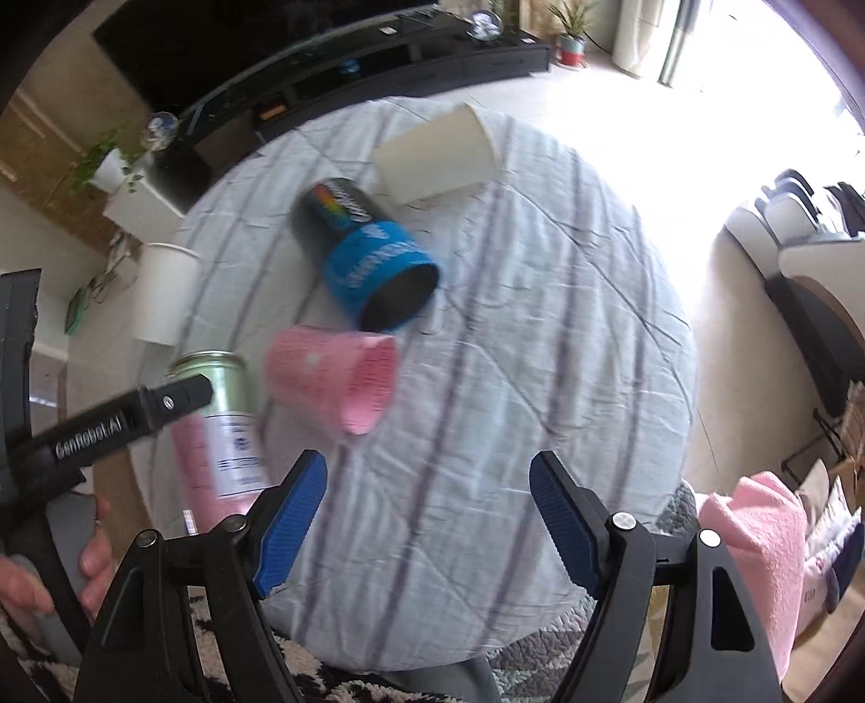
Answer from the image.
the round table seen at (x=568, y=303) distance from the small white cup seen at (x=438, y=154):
14.2 centimetres.
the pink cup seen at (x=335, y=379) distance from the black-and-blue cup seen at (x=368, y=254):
7.3 centimetres.
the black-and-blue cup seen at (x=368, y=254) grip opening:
5.8 centimetres.
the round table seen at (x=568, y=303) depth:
21.7 centimetres.
